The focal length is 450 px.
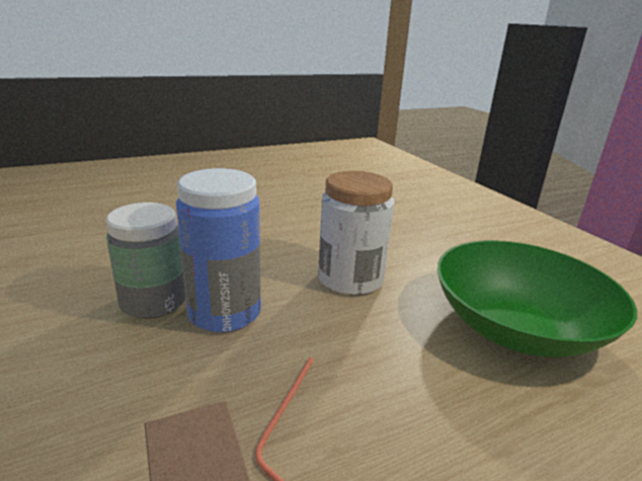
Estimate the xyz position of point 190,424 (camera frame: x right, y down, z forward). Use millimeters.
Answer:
(-71, 101, 247)

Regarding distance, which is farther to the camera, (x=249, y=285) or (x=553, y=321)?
(x=553, y=321)

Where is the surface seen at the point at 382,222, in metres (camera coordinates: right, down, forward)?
(0.064, -0.019, 0.470)

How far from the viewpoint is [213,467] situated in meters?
0.225

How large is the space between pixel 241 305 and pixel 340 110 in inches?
30.55

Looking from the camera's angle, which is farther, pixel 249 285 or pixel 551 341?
pixel 249 285

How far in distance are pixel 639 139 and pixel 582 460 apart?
233.7cm

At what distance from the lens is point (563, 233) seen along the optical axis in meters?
0.687

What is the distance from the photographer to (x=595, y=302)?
465mm

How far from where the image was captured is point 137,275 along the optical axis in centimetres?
42.3

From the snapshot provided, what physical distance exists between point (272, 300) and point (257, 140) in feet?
2.033

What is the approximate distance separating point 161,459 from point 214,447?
0.026 meters

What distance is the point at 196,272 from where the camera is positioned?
40.6 centimetres

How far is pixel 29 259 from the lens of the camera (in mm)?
544

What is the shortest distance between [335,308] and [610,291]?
27.9 centimetres

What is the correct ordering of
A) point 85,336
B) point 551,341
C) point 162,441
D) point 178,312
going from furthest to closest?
point 178,312, point 85,336, point 551,341, point 162,441

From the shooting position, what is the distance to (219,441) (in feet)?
0.783

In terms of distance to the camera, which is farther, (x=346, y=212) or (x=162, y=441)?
(x=346, y=212)

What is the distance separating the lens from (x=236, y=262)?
40.4 centimetres

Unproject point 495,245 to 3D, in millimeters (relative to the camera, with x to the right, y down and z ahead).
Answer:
(205, 6, 527)

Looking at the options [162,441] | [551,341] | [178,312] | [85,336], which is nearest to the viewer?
[162,441]

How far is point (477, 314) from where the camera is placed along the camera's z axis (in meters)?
0.397

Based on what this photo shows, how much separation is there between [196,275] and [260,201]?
1.155 ft
